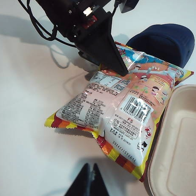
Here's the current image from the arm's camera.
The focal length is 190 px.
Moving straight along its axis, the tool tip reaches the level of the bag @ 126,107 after 12 cm.
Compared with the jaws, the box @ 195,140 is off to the right.
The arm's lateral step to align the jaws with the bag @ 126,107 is 3 cm right.
